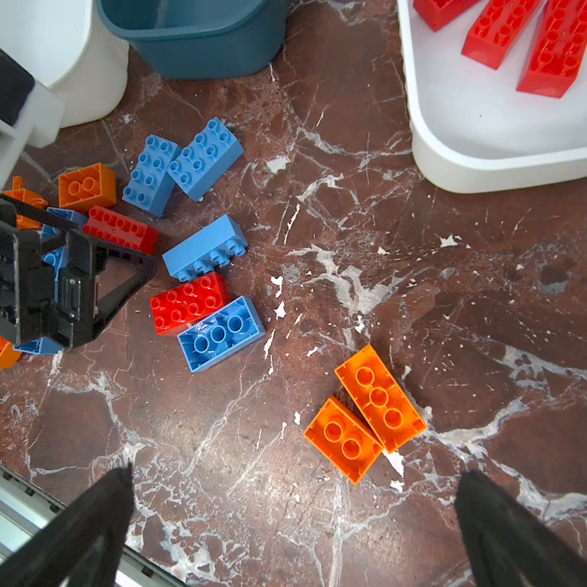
Operator: Gust hitting the white tub @ 495,137 on its outward-facing side: would it move left or right in the photo?
Robot: left
Operator: If the two objects switched spots, which would shift right in the camera's view, the orange brick @ 395,420 or the blue brick @ 202,164?
Robot: the blue brick
Operator: In a horizontally flipped copy of this image, which side of the blue brick @ 202,164 would the orange brick @ 395,420 be on, right or left?
Robot: left
